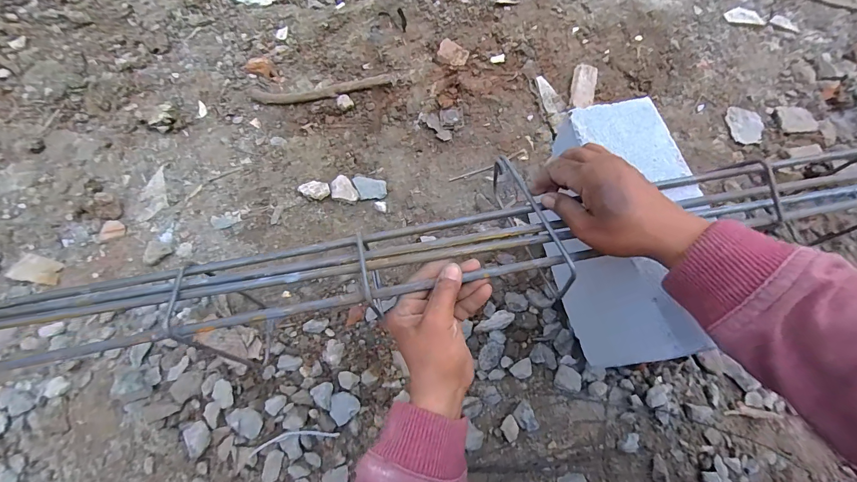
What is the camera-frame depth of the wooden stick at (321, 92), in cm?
62.4
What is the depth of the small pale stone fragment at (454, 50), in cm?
66.0
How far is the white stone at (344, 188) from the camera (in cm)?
58.5
